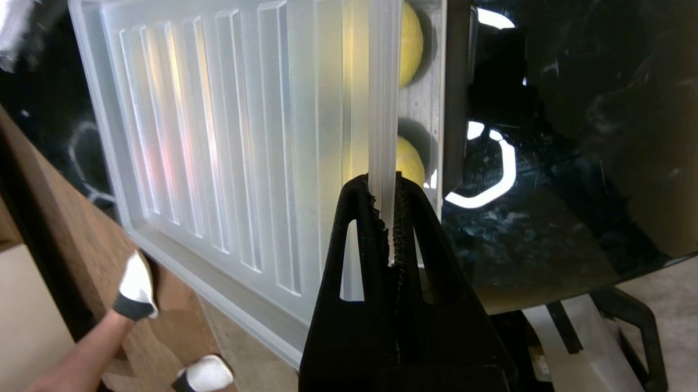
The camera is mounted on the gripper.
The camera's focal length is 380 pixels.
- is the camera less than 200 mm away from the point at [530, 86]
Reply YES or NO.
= NO
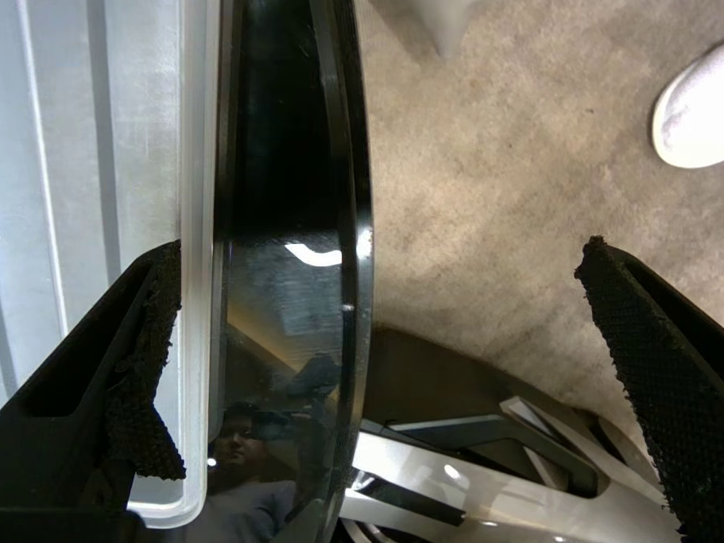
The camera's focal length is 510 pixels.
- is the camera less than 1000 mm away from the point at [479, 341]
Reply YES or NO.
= YES
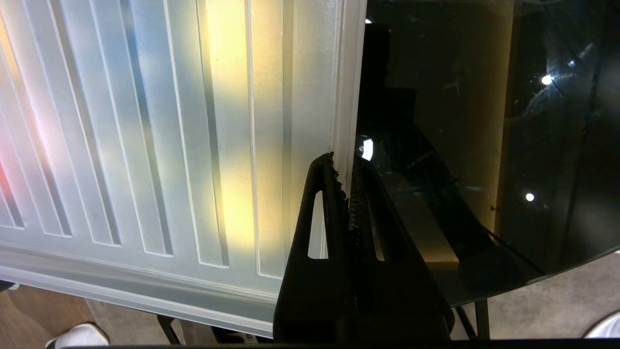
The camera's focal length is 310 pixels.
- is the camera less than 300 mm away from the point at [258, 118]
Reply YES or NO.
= YES
